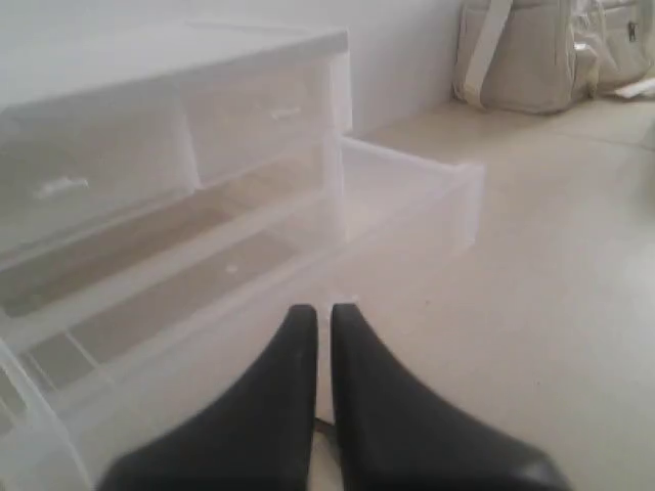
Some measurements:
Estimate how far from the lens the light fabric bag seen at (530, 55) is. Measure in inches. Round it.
Looks like 33 in.
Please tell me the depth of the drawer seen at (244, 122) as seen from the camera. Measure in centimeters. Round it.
Around 39 cm.
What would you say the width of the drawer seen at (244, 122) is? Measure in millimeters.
Something like 66 mm.
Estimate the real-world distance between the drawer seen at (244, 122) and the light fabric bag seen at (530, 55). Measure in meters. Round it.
About 0.64 m, straight-line.
